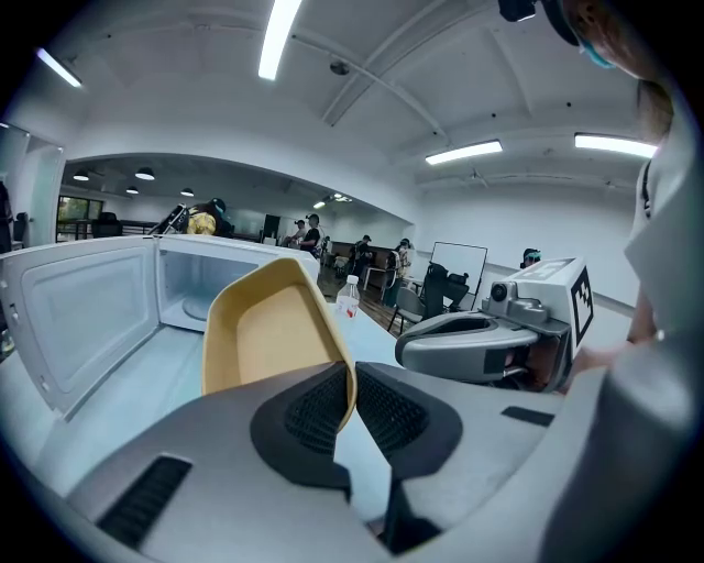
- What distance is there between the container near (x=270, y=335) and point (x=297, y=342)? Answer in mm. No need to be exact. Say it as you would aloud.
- thirty-two millimetres
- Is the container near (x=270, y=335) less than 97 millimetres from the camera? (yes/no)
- no
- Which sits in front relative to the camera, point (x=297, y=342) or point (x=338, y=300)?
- point (x=297, y=342)
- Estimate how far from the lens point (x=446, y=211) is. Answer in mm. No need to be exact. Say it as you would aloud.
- three thousand three hundred twenty-seven millimetres
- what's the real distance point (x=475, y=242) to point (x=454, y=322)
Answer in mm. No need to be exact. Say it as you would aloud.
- three thousand five hundred eighty-one millimetres
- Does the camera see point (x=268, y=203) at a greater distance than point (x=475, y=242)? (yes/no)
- yes
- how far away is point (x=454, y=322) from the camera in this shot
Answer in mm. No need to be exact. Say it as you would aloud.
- one hundred thirty-five millimetres
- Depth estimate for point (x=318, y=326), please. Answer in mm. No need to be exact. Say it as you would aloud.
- one hundred forty-two millimetres
